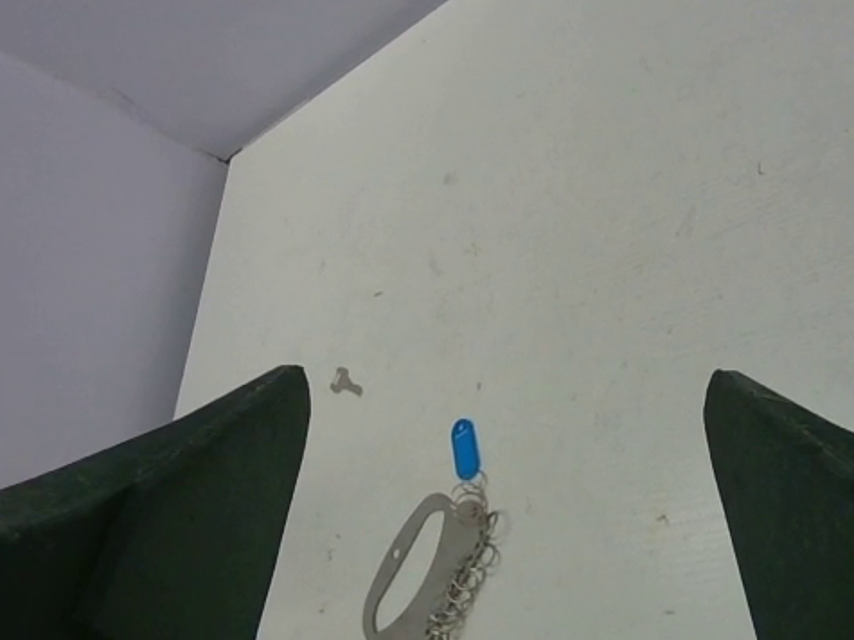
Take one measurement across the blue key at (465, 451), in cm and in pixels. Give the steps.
Physical size ≈ 4.5 cm
Edges: (461, 419), (469, 478)
Size in the image = √((469 − 461)² + (478 − 419)²) = 60 px
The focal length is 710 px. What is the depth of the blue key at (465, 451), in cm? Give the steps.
Distance from the camera = focal length × physical size / size in the image = 710 × 4.5 / 60 = 53.2 cm
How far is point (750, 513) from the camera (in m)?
0.12
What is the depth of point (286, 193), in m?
0.90
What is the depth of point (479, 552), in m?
0.49
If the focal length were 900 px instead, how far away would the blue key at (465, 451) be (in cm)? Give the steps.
Distance from the camera = focal length × physical size / size in the image = 900 × 4.5 / 60 = 67.5 cm
